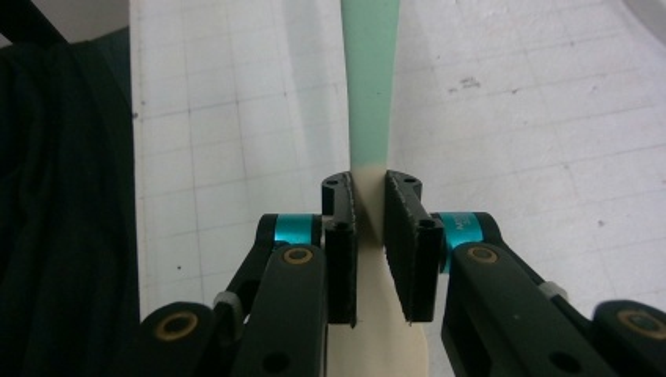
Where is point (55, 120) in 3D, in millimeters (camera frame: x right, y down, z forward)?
(-201, -49, 246)

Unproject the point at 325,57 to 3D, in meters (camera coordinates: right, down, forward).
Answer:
(-0.004, -0.065, 0.169)

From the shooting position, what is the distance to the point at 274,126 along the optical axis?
0.527ft

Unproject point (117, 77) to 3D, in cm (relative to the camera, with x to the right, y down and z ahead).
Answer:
(-19.1, -9.7, 29.9)

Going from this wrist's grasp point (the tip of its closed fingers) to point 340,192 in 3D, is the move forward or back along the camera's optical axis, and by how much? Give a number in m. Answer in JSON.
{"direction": "back", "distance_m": 0.025}

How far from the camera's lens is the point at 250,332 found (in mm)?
50

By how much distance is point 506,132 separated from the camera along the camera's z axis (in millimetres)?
157

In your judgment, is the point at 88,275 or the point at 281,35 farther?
the point at 88,275

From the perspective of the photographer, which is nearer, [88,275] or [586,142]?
[586,142]

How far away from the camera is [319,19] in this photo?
17.5 centimetres

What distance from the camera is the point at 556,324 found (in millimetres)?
50

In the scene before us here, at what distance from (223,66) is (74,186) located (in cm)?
14.7

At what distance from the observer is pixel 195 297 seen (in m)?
0.142

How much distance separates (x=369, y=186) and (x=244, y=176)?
0.082m

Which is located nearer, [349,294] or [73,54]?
[349,294]

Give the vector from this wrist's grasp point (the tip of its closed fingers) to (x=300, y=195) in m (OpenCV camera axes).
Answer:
(-0.023, -0.003, 0.040)

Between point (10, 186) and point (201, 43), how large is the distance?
153 mm

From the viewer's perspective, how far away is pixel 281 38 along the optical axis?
0.566 ft

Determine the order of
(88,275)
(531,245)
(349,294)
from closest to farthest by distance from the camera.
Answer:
1. (349,294)
2. (531,245)
3. (88,275)

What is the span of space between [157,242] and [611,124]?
8.35 inches

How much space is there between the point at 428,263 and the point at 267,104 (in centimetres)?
11.8

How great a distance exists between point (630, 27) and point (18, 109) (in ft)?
1.210

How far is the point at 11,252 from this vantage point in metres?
0.199

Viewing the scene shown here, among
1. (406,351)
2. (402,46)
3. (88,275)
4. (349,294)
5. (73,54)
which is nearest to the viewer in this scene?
(349,294)

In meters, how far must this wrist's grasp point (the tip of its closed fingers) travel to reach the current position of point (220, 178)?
0.075

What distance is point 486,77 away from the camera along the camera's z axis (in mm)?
164

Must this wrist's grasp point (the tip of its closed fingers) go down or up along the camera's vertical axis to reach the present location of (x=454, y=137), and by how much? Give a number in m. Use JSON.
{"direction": "up", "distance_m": 0.030}
